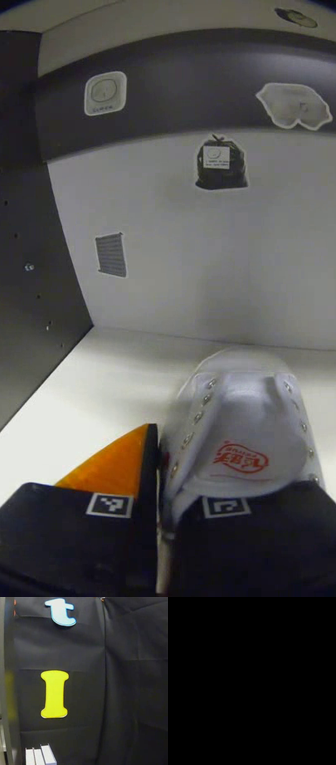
Operator: Measure how much further back the spot at (89, 661) is relative to the spot at (29, 752). I need it in centimeters. Return JSON.
Robot: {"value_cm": 51.8}
Operator: How much depth separates the spot at (43, 747) from the spot at (146, 700) (centimeters)? Return JSON.
Robot: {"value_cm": 22.1}
Operator: So how far away from us is the spot at (135, 666) in this picture (centimeters)? Return JSON.
Robot: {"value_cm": 87.0}
Operator: how far away is the spot at (91, 637) from the camera in this shot
I need it in centimeters. Return JSON.
Robot: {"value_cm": 105.3}
Operator: How far away does the spot at (129, 630) sit from the point where this was shot (centimeters)? Return JSON.
Robot: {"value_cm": 91.0}
Operator: Any idea how far the spot at (29, 752) is from the spot at (89, 661) (centimeters)? Return JSON.
Robot: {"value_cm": 73.5}
